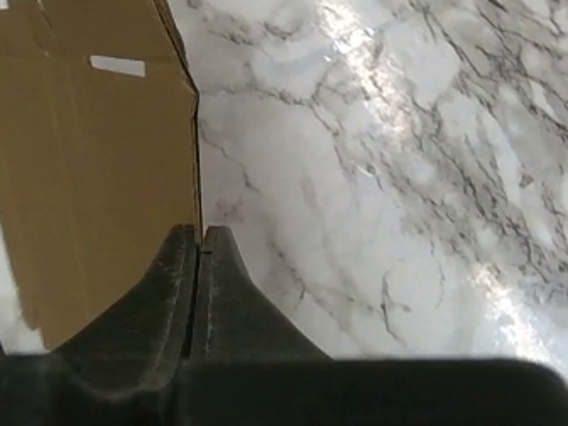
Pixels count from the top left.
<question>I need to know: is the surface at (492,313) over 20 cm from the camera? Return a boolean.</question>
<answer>true</answer>
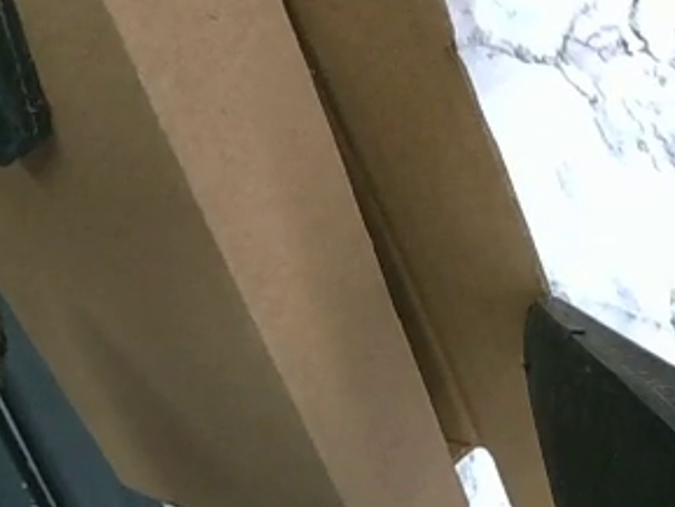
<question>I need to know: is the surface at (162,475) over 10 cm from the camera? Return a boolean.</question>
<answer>true</answer>
